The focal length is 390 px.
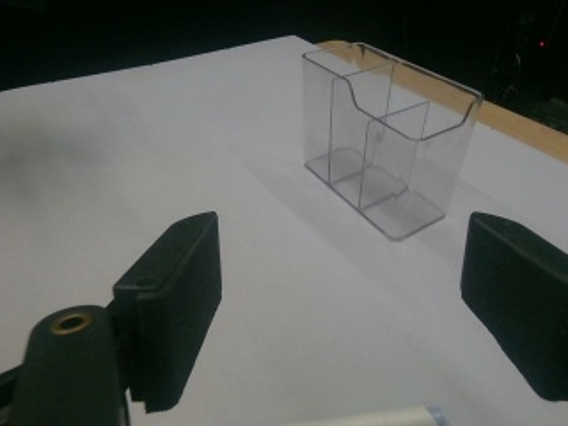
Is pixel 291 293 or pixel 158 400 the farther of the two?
pixel 291 293

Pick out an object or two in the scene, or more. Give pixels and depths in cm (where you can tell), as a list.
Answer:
- stick (391, 416)
- holder (386, 137): 24.8 cm

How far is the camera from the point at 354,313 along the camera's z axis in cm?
23.9

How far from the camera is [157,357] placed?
0.068m

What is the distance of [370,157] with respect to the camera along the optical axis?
0.272 metres

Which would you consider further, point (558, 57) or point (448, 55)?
point (558, 57)

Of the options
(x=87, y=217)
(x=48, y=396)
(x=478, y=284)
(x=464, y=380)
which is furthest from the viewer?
(x=87, y=217)

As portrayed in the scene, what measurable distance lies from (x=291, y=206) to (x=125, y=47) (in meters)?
0.602

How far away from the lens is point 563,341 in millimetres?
67

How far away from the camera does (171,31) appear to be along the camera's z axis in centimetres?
79.1

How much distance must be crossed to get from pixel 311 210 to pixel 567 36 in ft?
6.806

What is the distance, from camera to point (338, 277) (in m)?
0.261

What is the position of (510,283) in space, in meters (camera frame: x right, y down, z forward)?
(0.048, 0.015, 0.079)

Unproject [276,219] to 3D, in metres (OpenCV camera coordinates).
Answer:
(-0.006, 0.005, 0.309)

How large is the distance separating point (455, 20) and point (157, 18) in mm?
1172

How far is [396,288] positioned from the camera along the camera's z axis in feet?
0.828

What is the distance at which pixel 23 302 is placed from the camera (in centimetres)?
25.0

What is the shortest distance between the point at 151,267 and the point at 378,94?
27.8cm
